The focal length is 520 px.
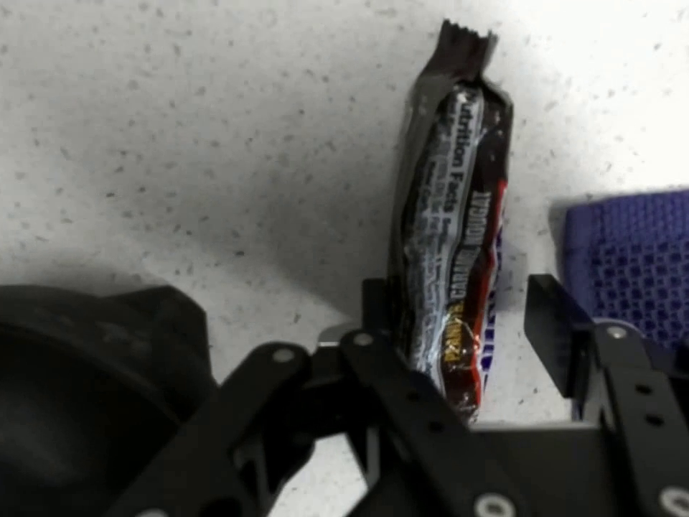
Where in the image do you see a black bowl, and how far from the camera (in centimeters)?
(36,416), 19.2 centimeters

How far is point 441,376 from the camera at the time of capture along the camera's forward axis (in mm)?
157

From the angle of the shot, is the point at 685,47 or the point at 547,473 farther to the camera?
the point at 685,47

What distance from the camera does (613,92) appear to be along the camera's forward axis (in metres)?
0.15

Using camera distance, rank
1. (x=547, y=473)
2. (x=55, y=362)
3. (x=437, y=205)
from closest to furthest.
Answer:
(x=547, y=473)
(x=437, y=205)
(x=55, y=362)

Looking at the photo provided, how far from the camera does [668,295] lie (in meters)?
0.17

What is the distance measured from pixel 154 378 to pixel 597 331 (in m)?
0.10

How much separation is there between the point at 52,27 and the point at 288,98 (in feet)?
0.22

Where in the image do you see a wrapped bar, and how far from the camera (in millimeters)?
[453,237], 141 millimeters

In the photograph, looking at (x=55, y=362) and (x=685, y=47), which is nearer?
(x=685, y=47)

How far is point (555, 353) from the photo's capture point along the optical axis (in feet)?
0.47

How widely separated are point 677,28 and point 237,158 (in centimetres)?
13.1

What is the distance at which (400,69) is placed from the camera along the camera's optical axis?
149 millimetres

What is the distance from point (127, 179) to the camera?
16.6 centimetres

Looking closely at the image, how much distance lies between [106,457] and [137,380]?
9.8cm

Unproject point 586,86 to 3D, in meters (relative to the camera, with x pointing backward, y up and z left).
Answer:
(-0.148, 0.049, -0.070)

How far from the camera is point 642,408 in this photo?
0.09 meters

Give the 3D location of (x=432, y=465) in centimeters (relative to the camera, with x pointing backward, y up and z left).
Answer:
(-7.7, -3.0, -1.3)

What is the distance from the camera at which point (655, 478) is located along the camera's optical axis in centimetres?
7.1
